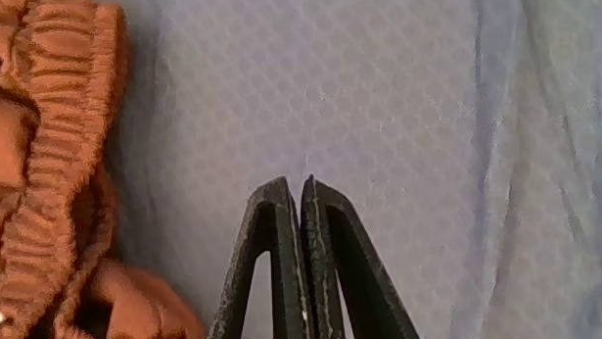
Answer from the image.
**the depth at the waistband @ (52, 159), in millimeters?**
247 mm

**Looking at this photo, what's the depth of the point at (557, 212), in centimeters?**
21.3 cm

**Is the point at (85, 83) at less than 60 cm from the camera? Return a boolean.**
true

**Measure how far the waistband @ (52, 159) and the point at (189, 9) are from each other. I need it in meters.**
0.085 m

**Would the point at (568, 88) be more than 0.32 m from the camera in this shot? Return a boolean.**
false

